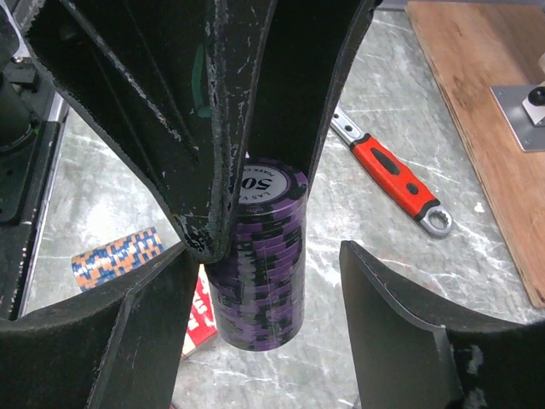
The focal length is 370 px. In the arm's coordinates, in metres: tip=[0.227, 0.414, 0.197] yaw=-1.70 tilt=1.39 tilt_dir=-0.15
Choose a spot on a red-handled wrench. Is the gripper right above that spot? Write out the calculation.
Red-handled wrench: at (391, 174)
Where the gripper would land: (267, 249)
Error right in the image ≈ 0.139 m
Error up in the image ≈ 0.158 m
Image right, in the arm's axes = (cos(yaw), sin(yaw)) = (cos(-1.70), sin(-1.70)) = (-0.129, -0.992)
Image up, in the arm's axes = (-sin(yaw), cos(yaw)) = (0.992, -0.129)
Move = error right × image right + error up × image up = 0.139 × (-0.129, -0.992) + 0.158 × (0.992, -0.129) = (0.139, -0.158) m
New position = tip + move = (0.227, 0.414) + (0.139, -0.158) = (0.366, 0.256) m
Distance to move = √(0.139² + (-0.158)²) = 0.210 m
Lined up (within 0.02 m)? 0.210 ≥ 0.02, so no
